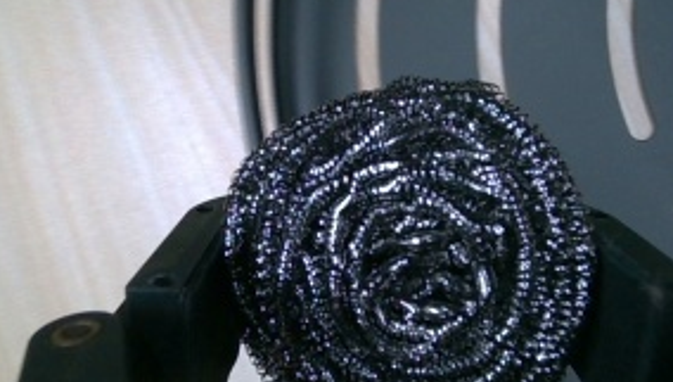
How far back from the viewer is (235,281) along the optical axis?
0.071 m

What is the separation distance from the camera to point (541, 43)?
166 mm

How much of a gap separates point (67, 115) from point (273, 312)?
0.560ft

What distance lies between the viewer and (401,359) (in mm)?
64

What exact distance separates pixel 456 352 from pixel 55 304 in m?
0.184

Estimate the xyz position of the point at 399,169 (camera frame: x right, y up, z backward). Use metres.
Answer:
(0.008, 0.003, -0.062)

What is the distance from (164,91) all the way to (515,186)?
6.31 inches

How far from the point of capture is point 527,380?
2.59 inches

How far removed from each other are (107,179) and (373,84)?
0.348ft

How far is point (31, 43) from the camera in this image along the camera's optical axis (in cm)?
20.5

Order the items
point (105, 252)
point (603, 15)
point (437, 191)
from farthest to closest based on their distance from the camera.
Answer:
1. point (105, 252)
2. point (603, 15)
3. point (437, 191)

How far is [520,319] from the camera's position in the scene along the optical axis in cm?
6.4

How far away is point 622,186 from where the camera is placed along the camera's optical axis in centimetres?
16.0

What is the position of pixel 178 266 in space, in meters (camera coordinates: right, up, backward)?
(-0.021, -0.010, -0.070)

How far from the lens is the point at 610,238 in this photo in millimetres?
76

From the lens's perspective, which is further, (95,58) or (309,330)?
(95,58)

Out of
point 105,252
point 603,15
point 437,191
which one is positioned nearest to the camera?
point 437,191

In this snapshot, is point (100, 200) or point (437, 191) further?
point (100, 200)

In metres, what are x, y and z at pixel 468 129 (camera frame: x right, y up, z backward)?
(0.016, 0.008, -0.063)

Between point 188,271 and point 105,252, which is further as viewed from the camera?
point 105,252

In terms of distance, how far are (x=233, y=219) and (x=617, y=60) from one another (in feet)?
0.476

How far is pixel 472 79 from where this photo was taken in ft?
0.556
